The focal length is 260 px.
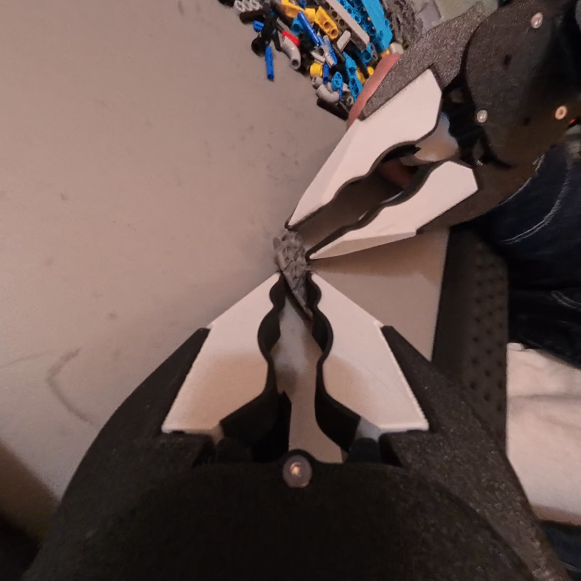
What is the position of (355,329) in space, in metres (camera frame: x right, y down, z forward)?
(0.023, 0.014, 0.092)

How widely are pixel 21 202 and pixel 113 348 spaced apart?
0.064m

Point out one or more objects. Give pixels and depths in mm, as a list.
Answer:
- strip [290, 254]: 156 mm

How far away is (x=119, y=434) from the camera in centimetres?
6.2

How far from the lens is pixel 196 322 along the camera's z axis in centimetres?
12.8

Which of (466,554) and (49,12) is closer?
(466,554)

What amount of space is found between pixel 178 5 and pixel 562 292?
1.501 ft

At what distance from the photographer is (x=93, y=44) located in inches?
5.27

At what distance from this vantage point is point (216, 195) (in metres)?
0.150

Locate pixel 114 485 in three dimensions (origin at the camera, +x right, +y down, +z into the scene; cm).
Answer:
(-3.5, 3.9, 5.3)

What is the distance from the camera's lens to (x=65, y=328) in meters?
0.103

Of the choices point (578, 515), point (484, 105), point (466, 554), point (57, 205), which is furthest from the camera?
point (578, 515)

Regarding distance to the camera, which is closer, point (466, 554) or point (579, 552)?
point (466, 554)

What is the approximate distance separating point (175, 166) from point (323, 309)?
10.8cm

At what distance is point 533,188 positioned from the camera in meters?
0.245

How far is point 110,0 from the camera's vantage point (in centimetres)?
14.4

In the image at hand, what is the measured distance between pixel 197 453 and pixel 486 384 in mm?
254

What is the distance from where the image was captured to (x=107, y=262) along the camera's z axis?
11.5cm
